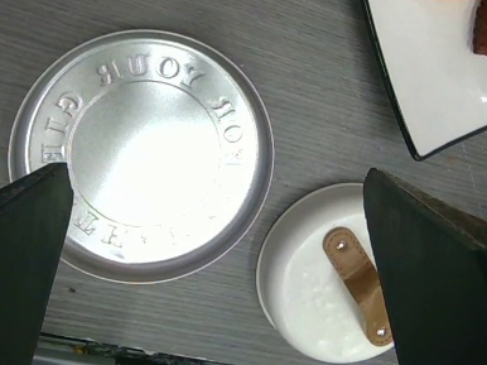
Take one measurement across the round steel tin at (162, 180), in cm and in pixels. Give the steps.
Physical span ≈ 14.1 cm
Edges: (77, 48), (214, 259)
Span in the image = √((214 − 77)² + (259 − 48)²) = 252 px
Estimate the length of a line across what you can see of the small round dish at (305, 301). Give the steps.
Physical span ≈ 9.8 cm
Edges: (301, 199), (333, 361)
Span in the image = √((333 − 301)² + (361 − 199)²) = 165 px
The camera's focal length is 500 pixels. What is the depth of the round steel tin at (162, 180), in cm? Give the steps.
Distance from the camera = focal length × physical span / span in the image = 500 × 14.1 / 252 = 28.0 cm
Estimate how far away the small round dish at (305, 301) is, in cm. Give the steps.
Distance from the camera = focal length × physical span / span in the image = 500 × 9.8 / 165 = 29.7 cm
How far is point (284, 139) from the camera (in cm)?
28.5
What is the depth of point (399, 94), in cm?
27.0
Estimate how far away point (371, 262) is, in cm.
27.5
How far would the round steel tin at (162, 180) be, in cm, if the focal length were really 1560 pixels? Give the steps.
Distance from the camera = focal length × physical span / span in the image = 1560 × 14.1 / 252 = 87.3 cm
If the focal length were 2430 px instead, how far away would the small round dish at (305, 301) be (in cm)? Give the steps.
Distance from the camera = focal length × physical span / span in the image = 2430 × 9.8 / 165 = 144.3 cm
